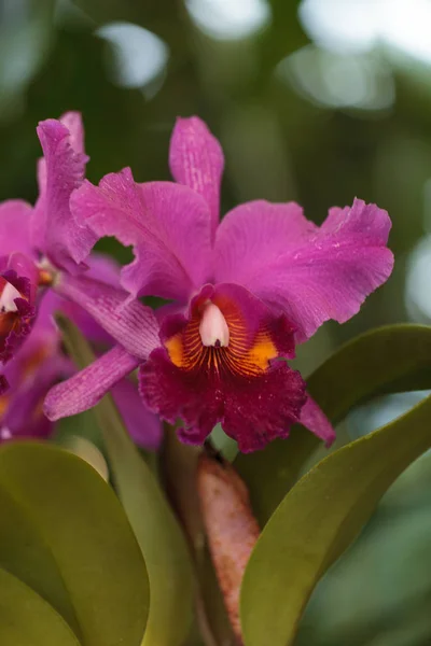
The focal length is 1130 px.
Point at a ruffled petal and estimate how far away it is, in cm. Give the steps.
Location: (305, 260)
Edge pixels: (217, 251), (391, 266)
Apparent span = √((391 − 217)² + (266 − 251)²) = 175 px
True span ≈ 7.2 cm
Depth = focal length × true span / apparent span = 1130 × 7.2 / 175 = 46.5 cm
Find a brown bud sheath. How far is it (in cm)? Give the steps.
Location: (227, 529)
Edge pixels: (217, 458), (240, 643)
Apparent span = √((240 − 217)² + (643 − 458)²) = 186 px
True span ≈ 7.7 cm
Depth = focal length × true span / apparent span = 1130 × 7.7 / 186 = 46.8 cm
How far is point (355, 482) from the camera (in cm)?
43.8
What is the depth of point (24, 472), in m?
0.405
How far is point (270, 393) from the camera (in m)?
0.449
